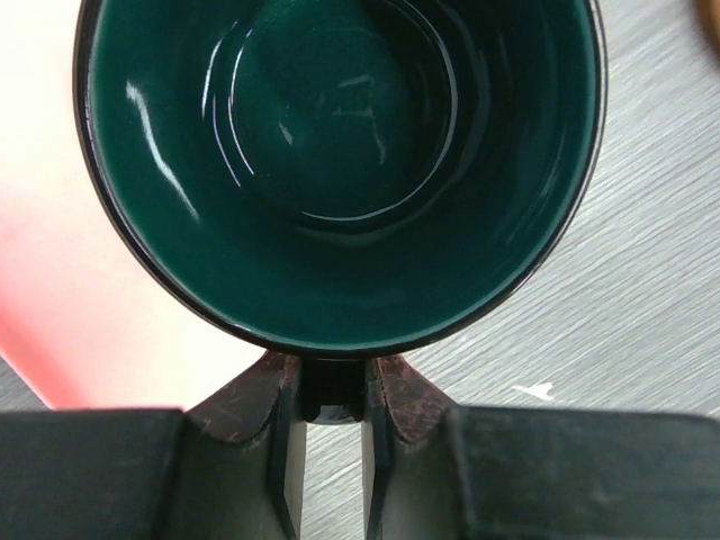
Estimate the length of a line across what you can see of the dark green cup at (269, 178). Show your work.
True span ≈ 10.3 cm
Edge pixels: (92, 178), (588, 178)
Span in the image = 588 - 92 = 496 px
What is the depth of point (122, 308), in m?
0.219
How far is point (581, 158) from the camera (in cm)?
10.5
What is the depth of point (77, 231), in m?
0.208
